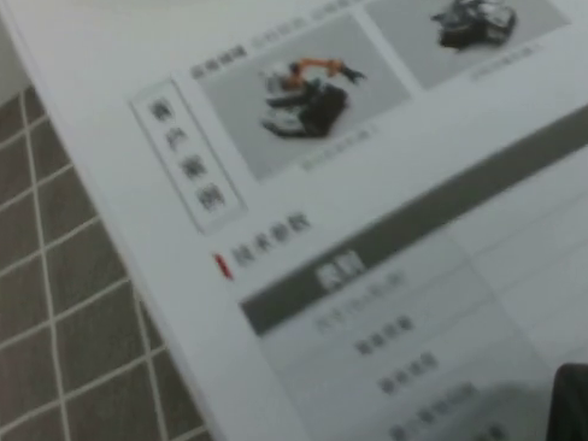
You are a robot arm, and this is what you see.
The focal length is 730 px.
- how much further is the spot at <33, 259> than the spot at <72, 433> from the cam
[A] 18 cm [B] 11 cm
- A
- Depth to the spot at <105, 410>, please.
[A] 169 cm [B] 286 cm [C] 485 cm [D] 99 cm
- D
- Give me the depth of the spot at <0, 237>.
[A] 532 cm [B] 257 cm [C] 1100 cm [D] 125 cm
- D
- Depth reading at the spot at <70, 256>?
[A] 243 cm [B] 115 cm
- B
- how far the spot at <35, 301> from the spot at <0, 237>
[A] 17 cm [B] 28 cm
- A
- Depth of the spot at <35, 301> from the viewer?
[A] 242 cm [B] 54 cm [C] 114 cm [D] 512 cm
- C
